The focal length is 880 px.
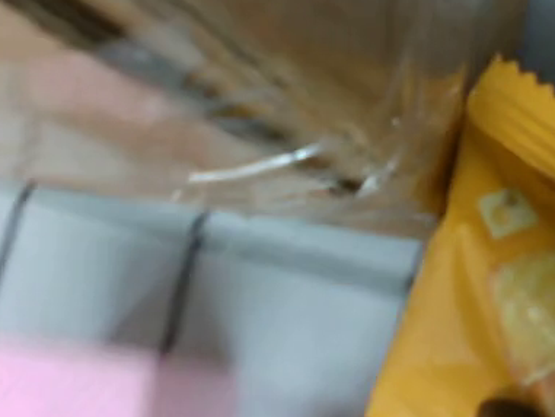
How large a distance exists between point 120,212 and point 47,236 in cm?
2.1

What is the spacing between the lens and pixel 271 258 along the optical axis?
7.37 inches

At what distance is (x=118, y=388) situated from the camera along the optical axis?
0.15 metres

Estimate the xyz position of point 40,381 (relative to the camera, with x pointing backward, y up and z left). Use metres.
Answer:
(-0.160, -0.032, 0.043)

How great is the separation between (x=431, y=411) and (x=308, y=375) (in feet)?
0.20

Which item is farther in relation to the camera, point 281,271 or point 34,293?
point 34,293

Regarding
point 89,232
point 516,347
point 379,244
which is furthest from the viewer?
point 89,232

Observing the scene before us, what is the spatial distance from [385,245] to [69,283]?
0.250 feet

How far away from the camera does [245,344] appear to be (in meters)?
0.18

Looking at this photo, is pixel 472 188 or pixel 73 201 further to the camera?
pixel 73 201

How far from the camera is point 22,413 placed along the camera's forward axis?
0.526ft

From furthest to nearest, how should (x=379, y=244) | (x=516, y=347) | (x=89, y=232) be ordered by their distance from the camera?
(x=89, y=232), (x=379, y=244), (x=516, y=347)

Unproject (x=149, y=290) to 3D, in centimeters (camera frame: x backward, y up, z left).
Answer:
(-19.7, -1.8, 2.9)

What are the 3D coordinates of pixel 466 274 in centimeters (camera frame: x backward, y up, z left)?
(-11.8, -0.9, -2.5)

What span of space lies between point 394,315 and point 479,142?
0.06 m

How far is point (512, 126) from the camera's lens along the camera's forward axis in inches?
4.83

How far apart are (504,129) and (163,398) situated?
7.5 cm

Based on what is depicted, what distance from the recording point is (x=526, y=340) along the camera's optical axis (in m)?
0.11

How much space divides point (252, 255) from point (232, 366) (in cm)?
2.4

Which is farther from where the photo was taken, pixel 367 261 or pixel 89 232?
pixel 89 232

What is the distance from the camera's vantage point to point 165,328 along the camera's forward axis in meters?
0.19

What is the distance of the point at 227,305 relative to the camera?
189mm

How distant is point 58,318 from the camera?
0.671ft
